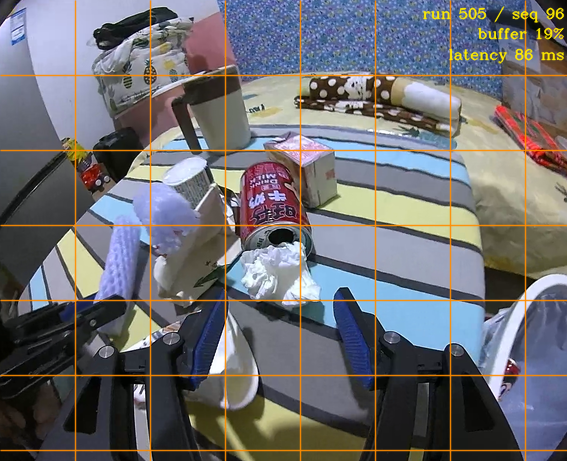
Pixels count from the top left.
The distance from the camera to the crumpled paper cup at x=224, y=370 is 10.3 cm.
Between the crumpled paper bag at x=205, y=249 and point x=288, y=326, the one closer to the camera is point x=288, y=326.
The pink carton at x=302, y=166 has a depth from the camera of 18.7 cm.
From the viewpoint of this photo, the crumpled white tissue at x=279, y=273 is 13.4 cm away.
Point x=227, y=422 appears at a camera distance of 10.0 cm.
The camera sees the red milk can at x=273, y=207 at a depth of 15.5 cm.
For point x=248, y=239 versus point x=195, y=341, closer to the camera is point x=195, y=341.
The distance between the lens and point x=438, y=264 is 15.0 cm.
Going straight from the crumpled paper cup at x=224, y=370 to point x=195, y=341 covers 4.3 cm.
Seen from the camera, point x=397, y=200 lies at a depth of 20.8 cm.
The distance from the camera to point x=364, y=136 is 31.5 cm.
